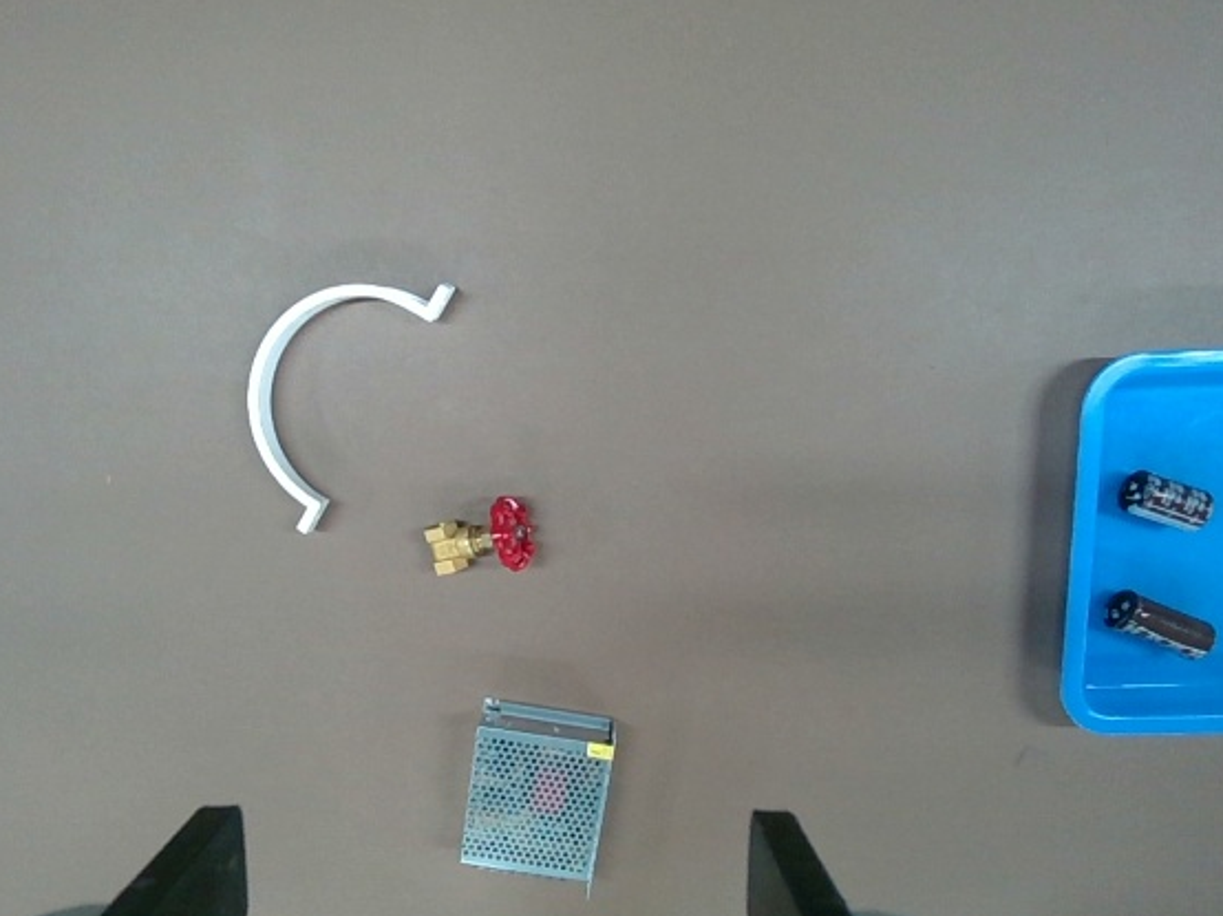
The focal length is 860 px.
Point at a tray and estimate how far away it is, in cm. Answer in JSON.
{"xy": [1162, 694], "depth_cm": 61.0}
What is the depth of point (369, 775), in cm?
66.0
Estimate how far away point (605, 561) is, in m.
0.62
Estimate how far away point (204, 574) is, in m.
0.64
